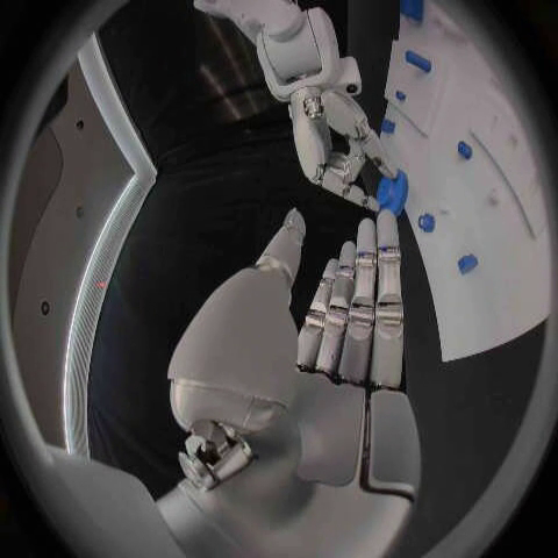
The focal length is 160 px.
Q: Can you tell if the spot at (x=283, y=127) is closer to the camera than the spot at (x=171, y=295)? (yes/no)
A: no
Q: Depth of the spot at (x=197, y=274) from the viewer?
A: 71.6 cm
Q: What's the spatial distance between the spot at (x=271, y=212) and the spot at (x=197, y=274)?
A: 46.6 cm
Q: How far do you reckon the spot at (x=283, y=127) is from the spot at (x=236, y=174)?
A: 56.8 cm
